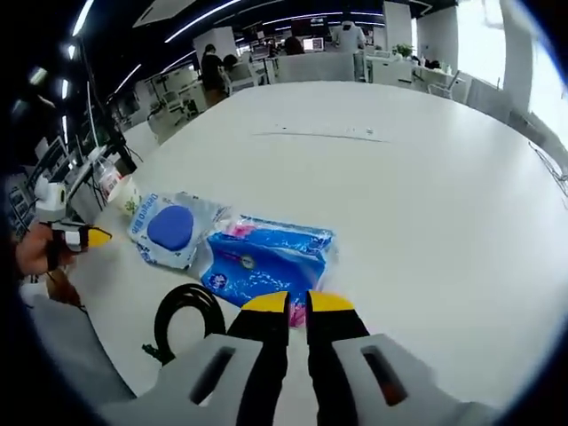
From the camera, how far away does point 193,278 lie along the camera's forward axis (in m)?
0.196

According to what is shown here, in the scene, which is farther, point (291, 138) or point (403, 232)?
point (291, 138)

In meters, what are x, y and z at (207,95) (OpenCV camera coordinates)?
(-1.720, -2.264, 2.978)

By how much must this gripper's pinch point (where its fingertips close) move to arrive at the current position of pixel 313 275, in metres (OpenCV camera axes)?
(0.007, 0.005, 0.032)

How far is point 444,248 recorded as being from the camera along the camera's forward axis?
0.545 ft

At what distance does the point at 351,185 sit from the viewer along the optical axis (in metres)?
0.258

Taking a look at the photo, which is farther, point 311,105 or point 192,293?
point 311,105

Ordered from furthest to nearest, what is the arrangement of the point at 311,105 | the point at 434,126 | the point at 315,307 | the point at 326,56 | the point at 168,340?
the point at 326,56 > the point at 311,105 > the point at 434,126 > the point at 168,340 > the point at 315,307

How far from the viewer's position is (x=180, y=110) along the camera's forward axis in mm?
3468

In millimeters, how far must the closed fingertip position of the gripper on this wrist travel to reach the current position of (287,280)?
51

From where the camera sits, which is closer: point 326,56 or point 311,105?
point 311,105

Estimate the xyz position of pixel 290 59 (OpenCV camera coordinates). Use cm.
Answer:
(-1.3, -85.0, 82.7)

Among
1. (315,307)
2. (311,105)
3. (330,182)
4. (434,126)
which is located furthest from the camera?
(311,105)

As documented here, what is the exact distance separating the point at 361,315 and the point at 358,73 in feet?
9.947

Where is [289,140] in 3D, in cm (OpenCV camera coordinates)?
(-0.6, -14.1, 37.3)

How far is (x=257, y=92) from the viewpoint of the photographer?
76.6 centimetres

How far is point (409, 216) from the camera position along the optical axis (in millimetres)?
207

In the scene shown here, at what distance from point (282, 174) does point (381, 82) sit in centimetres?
296.0

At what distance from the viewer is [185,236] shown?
0.231m

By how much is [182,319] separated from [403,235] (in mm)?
277

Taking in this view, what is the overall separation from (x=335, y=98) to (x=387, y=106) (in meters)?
0.176

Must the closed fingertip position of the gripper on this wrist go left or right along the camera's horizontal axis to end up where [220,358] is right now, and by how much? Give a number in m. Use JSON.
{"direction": "left", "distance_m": 0.038}

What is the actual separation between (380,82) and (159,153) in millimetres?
2986

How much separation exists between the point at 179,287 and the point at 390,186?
1.040 ft

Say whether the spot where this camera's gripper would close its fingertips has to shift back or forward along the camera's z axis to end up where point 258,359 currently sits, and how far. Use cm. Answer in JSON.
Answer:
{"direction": "back", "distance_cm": 7.8}

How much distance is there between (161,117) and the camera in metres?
3.450

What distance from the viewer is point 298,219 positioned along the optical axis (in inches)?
9.16
